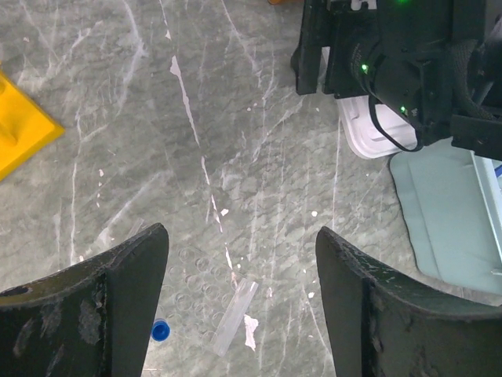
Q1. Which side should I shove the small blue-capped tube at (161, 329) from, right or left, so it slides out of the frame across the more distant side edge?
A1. left

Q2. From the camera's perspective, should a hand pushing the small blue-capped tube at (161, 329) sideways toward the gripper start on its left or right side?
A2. left

